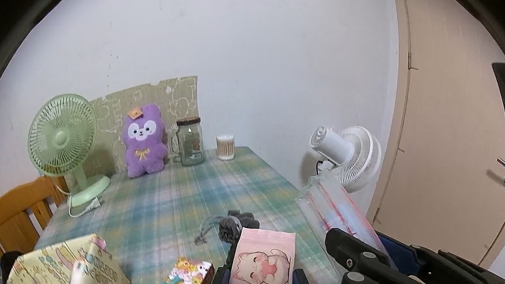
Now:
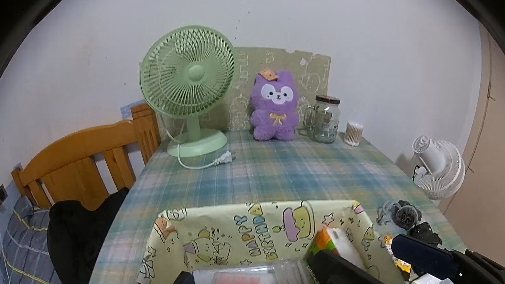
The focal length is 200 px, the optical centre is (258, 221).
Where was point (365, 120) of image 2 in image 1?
[249, 126]
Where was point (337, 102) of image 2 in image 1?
[198, 120]
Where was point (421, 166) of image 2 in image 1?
[325, 160]
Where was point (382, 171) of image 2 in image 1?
[243, 180]
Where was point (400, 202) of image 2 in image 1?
[229, 213]
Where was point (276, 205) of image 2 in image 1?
[51, 248]
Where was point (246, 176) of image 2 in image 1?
[102, 218]
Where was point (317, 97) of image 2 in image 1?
[177, 122]
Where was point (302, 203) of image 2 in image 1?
[62, 243]
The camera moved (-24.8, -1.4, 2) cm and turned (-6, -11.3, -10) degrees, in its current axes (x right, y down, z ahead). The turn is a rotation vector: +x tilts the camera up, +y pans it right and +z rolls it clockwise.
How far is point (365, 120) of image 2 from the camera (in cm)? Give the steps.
In image 1: (249, 126)
Lens distortion: too large to triangulate
Depth ≈ 61.0 cm
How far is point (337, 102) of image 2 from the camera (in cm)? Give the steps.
In image 1: (198, 120)
Lens distortion: too large to triangulate
Depth ≈ 45.8 cm
